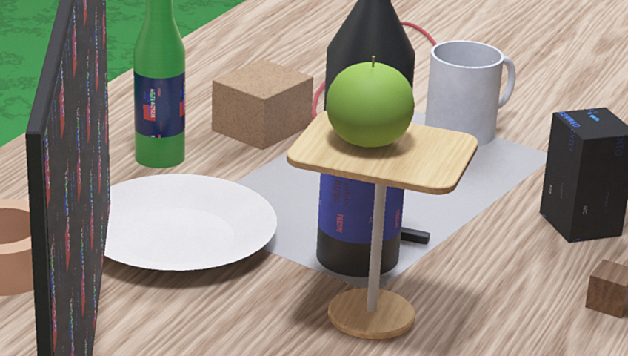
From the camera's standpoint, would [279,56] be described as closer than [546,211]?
No

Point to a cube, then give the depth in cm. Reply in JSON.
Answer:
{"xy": [609, 289], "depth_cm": 140.1}

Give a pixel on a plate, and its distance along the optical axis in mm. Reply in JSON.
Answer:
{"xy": [186, 222], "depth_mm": 1535}

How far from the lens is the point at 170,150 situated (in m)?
1.650

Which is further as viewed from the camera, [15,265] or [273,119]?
[273,119]

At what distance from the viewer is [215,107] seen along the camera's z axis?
173.7 centimetres

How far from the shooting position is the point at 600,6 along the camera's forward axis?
2.227 meters

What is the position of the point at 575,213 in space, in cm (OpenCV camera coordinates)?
(28.2, 3.8, 152.3)

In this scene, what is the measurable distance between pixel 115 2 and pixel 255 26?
233.2 cm

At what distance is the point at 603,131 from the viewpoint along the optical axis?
150.2cm

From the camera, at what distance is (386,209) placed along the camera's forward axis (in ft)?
4.685

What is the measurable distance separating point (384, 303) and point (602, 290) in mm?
218

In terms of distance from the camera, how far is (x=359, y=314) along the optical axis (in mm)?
1378

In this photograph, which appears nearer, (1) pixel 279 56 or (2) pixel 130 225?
(2) pixel 130 225

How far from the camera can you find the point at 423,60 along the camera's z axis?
1.993 metres

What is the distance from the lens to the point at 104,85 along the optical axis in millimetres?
1239

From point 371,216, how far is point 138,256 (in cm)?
24.8

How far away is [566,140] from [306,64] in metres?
0.537

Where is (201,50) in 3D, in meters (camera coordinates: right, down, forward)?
(-0.159, -0.181, 1.990)
